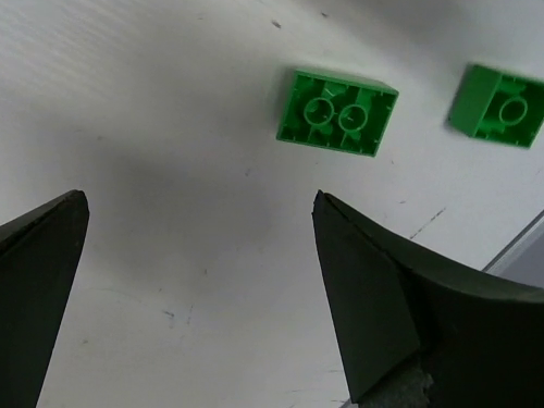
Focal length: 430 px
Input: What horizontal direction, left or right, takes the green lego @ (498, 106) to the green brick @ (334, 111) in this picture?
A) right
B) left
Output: B)
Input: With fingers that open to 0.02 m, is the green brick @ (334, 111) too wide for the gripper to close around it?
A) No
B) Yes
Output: B)
